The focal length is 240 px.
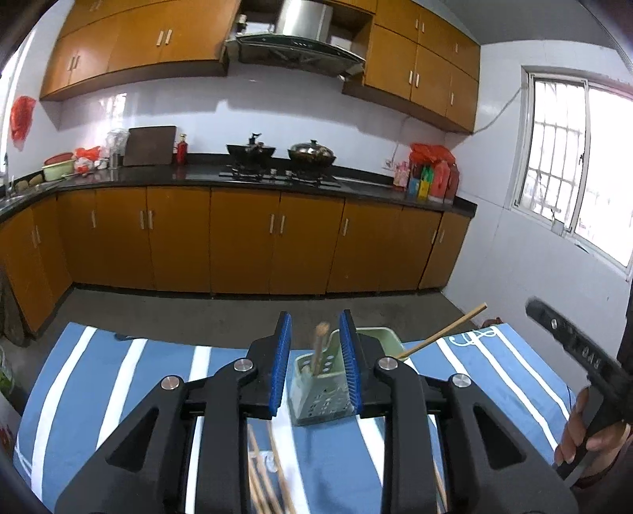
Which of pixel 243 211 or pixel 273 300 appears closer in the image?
pixel 243 211

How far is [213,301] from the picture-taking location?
4.766ft

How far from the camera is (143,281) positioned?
1.260 m

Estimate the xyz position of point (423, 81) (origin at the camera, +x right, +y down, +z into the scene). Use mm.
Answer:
(792, -1285, 1320)

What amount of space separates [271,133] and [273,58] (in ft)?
1.892

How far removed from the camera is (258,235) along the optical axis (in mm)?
1345

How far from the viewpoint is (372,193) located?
149.7cm

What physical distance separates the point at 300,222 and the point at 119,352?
1.159m

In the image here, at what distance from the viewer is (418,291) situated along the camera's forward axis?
6.568 feet

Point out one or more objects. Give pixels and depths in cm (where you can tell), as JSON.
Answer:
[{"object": "pale green perforated utensil holder", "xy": [323, 391], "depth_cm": 25.4}, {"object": "chopstick", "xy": [442, 331]}, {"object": "blue-and-white striped cloth", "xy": [118, 379]}, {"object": "wooden utensil handle", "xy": [319, 346]}]

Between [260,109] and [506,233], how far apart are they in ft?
6.626

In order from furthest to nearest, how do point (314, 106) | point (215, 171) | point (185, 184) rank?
point (314, 106), point (215, 171), point (185, 184)

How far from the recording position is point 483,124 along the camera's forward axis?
147.3 cm

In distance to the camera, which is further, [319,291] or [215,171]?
[319,291]

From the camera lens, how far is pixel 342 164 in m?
1.844

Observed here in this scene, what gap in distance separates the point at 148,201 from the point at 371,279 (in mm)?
1520

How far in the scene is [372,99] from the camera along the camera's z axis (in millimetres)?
1570

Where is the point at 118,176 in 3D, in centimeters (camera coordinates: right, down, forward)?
(-118.7, -48.0, 105.3)
